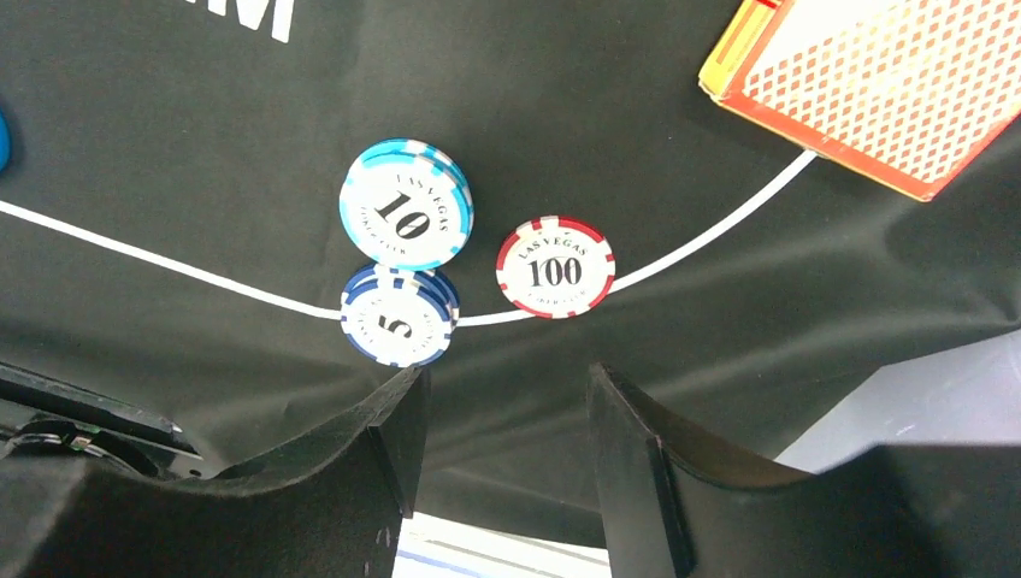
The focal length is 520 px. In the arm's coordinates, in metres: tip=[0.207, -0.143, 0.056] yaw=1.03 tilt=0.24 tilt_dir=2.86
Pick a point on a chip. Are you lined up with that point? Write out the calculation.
Chip: pixel (554, 261)
Spot straight below the gripper: (511, 279)
Gap right in the image ≈ 0.014 m
Gap up in the image ≈ 0.007 m
Image right, in the arm's axes = (cos(yaw), sin(yaw)) = (cos(1.03), sin(1.03)) = (0.515, 0.857)
Image up, in the arm's axes = (-sin(yaw), cos(yaw)) = (-0.857, 0.515)
Move = gap right × image right + gap up × image up = 0.014 × (0.515, 0.857) + 0.007 × (-0.857, 0.515) = (0.001, 0.016) m
Target = tip + move = (0.207, -0.143) + (0.001, 0.016) = (0.208, -0.127) m
Distance to move = √(0.001² + 0.016²) = 0.016 m
Lined up (within 0.02 m)? 0.016 < 0.02, so yes
